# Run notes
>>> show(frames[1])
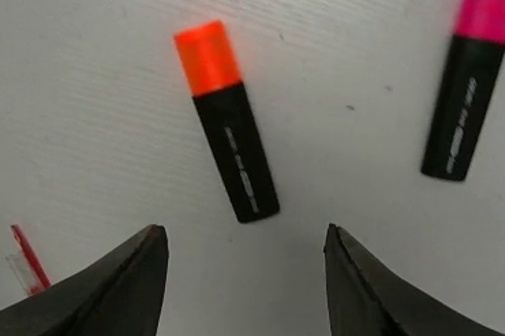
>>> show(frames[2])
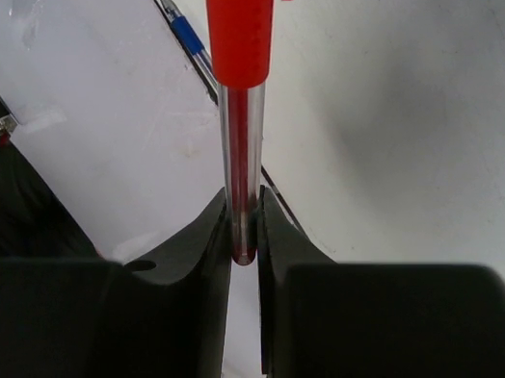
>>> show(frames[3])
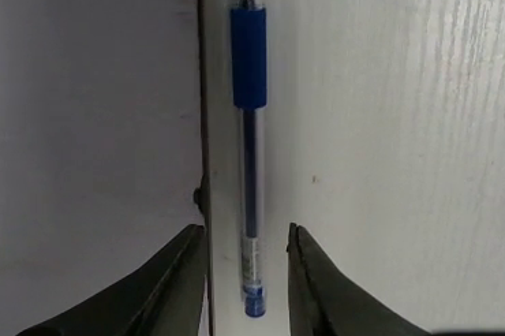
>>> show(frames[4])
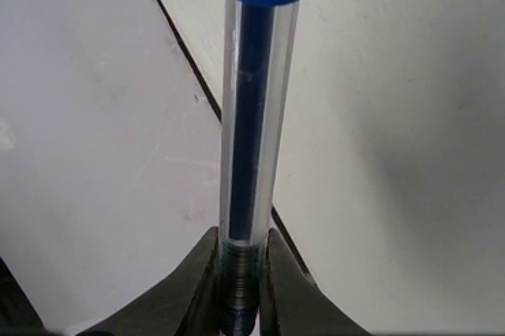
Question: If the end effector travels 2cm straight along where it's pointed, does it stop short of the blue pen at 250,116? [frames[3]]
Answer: Yes.

